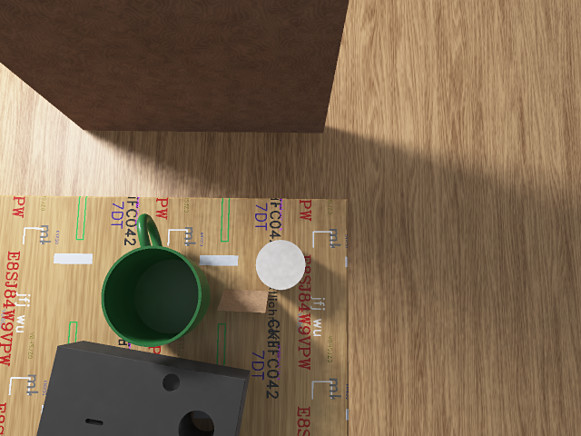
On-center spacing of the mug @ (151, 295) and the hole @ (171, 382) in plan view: 3.2 in
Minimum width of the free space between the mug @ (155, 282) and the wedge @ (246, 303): 0.4 in
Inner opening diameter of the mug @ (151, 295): 3.4 in
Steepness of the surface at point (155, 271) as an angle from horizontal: 1°
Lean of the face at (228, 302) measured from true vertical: 25°
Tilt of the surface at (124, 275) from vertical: 2°
